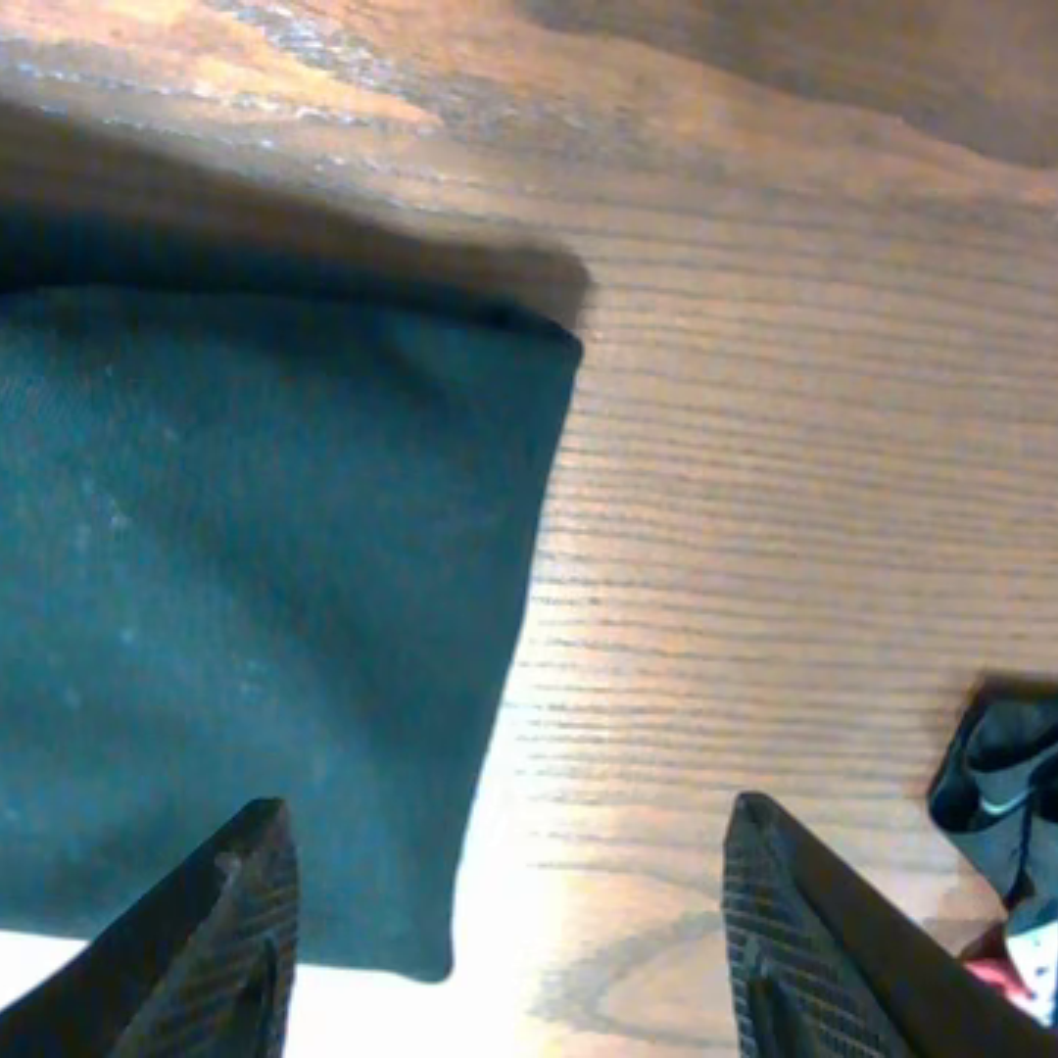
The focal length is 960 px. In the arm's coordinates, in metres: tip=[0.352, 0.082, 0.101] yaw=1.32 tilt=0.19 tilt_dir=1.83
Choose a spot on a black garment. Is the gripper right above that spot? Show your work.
Black garment: at (54, 553)
Where the gripper would land: (424, 533)
Gap right in the picture ≈ -0.069 m
Gap up in the picture ≈ 0.000 m
Picture right, in the arm's axes = (cos(yaw), sin(yaw)) = (cos(1.32), sin(1.32)) = (0.248, 0.969)
Picture up, in the arm's axes = (-sin(yaw), cos(yaw)) = (-0.969, 0.248)
Move = gap right * picture right + gap up * picture up = -0.069 * (0.248, 0.969) + 0.000 * (-0.969, 0.248) = (-0.017, -0.067) m
New position = tip + move = (0.352, 0.082) + (-0.017, -0.067) = (0.335, 0.015) m
Distance to move = sqrt((-0.017)^2 + (-0.067)^2) = 0.069 m
Lined up (within 0.02 m)? 0.069 >= 0.02, so no
